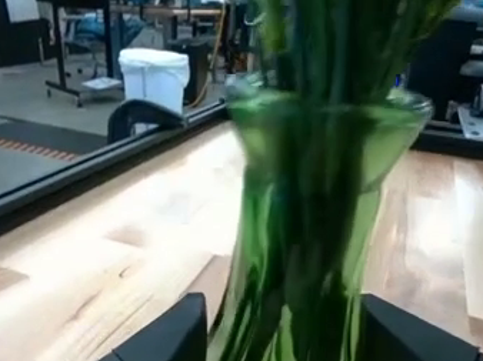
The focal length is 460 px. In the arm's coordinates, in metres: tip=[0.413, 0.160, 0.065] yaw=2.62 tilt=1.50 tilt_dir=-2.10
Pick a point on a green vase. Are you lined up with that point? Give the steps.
Green vase: at (315, 273)
Going straight down, the gripper lands: below the picture
Error right in the picture ≈ 0.004 m
Error up in the picture ≈ -0.014 m, ignoring height (the point only appears above the landing spot because of the viewpoint)
Picture right, in the arm's axes = (cos(yaw), sin(yaw)) = (cos(2.62), sin(2.62)) = (-0.867, 0.498)
Picture up, in the arm's axes = (-sin(yaw), cos(yaw)) = (-0.498, -0.867)
Move = error right × picture right + error up × picture up = 0.004 × (-0.867, 0.498) + (-0.014) × (-0.498, -0.867) = (0.004, 0.014) m
New position = tip + move = (0.413, 0.160) + (0.004, 0.014) = (0.417, 0.174) m
Length of the move = √(0.004² + 0.014²) = 0.015 m
Lined up (within 0.02 m)? 0.015 < 0.02, so yes
